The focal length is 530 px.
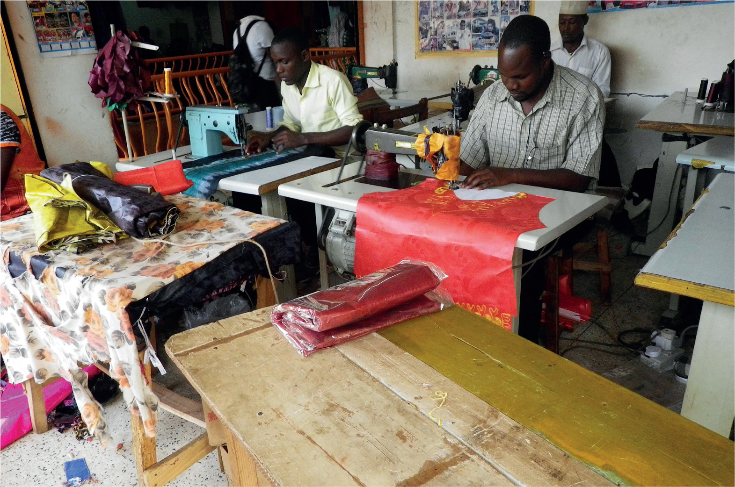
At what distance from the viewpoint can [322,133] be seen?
8.94ft

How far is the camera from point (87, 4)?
326cm

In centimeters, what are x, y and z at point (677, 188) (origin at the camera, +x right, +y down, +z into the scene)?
(180, -32, 310)

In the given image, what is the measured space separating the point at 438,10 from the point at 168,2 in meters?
5.27

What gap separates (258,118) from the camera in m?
3.08

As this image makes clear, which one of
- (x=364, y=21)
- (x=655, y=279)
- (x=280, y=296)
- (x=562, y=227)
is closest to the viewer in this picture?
(x=655, y=279)

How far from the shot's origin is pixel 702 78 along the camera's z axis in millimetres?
4051

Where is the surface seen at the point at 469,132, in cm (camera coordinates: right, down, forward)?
(47, -51, 246)

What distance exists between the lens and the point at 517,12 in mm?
4691

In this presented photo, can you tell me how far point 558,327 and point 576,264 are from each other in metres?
0.60

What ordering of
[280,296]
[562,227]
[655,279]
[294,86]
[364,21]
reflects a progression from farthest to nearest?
1. [364,21]
2. [294,86]
3. [280,296]
4. [562,227]
5. [655,279]

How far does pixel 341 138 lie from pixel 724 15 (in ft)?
10.2

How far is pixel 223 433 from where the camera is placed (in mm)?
1429

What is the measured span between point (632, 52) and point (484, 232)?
3.59 meters

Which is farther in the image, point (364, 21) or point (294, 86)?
point (364, 21)

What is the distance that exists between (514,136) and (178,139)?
5.26 ft

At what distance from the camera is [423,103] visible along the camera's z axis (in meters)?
3.95

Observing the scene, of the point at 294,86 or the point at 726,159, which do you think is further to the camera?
the point at 294,86

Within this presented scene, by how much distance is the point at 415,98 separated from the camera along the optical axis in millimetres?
4434

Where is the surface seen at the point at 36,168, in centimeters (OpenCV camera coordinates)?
(-175, -40, 282)

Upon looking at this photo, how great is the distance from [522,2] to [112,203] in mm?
4172

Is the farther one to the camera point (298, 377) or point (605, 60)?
point (605, 60)

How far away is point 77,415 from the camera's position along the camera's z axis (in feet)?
6.97
